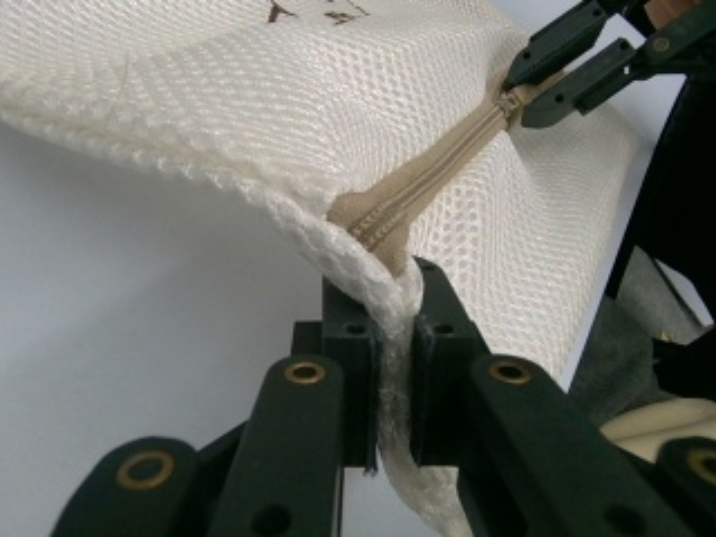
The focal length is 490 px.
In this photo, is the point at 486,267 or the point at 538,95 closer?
the point at 486,267

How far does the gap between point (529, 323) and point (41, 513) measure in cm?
12.8

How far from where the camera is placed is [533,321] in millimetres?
151

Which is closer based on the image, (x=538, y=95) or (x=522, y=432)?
(x=522, y=432)

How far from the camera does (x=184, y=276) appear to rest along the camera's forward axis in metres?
0.122

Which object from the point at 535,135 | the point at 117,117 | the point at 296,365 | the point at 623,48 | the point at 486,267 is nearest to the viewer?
the point at 296,365

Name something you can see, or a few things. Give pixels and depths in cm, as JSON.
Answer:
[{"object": "bag", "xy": [381, 303], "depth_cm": 8.0}]

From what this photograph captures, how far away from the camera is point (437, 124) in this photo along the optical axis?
6.68 inches

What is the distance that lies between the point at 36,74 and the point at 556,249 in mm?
168

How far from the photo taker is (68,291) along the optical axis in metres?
0.106

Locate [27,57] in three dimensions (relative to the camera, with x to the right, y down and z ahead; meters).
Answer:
(-0.072, -0.046, 0.100)

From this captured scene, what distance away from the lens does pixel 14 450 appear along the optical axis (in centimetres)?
8.8

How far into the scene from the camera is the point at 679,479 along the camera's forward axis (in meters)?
0.053

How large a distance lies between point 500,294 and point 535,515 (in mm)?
100

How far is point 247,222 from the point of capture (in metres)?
0.133

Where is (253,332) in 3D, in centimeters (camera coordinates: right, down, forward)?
(-2.7, 1.6, 12.4)

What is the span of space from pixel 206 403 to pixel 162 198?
0.187 feet

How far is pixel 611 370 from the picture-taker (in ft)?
0.991
